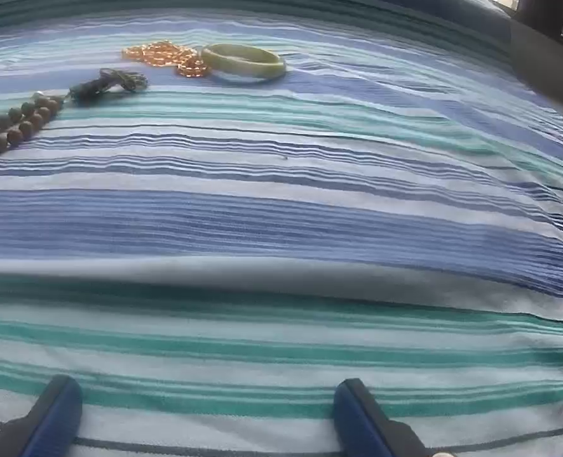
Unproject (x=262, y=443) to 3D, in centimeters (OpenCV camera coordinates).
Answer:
(-0.4, 6.4, 10.6)

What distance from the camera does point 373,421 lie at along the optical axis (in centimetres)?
9.0

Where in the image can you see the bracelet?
(12, 129)

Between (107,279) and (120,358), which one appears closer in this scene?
(120,358)

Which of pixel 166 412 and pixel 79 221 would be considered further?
pixel 79 221

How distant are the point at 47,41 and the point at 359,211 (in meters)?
0.476

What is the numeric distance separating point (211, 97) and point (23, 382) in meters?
0.239

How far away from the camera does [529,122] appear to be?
1.289 ft

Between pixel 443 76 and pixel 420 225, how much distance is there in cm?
34.2

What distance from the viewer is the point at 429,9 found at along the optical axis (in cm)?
59.2

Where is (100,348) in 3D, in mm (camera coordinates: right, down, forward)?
(-62, 41, 120)

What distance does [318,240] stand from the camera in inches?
6.95

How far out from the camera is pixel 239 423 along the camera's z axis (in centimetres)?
11.0

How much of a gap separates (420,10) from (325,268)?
2.114ft

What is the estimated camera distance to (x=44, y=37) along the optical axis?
43.7 cm

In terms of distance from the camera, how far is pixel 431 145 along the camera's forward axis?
27.2 centimetres

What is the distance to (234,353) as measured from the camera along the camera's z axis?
12.8cm

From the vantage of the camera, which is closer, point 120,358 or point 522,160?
point 120,358

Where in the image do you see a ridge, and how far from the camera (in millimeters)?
(212, 280), 147 millimeters
